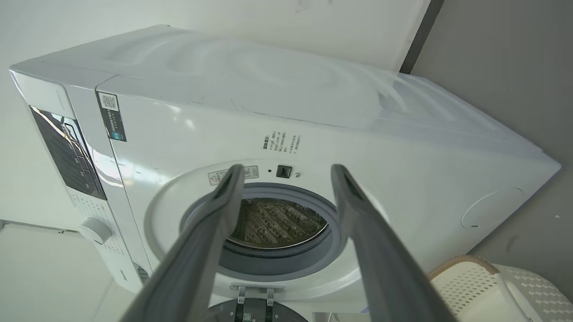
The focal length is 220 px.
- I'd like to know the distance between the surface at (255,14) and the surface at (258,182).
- 24.3 inches
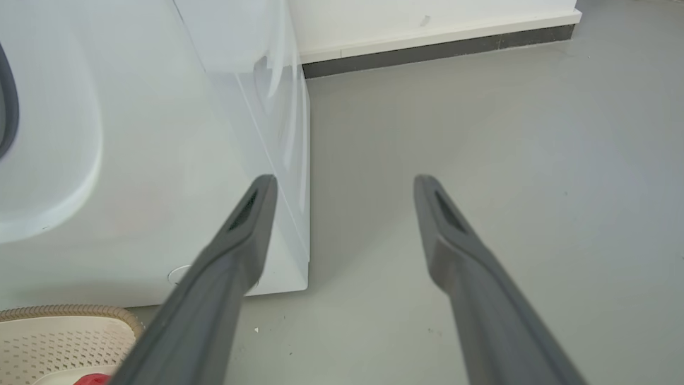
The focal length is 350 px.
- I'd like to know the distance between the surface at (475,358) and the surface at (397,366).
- 16.9 inches
